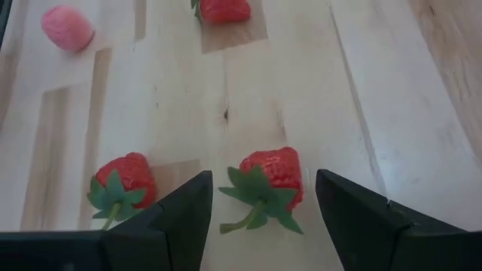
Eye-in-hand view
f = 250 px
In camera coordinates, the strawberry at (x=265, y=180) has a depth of 105 millimetres.
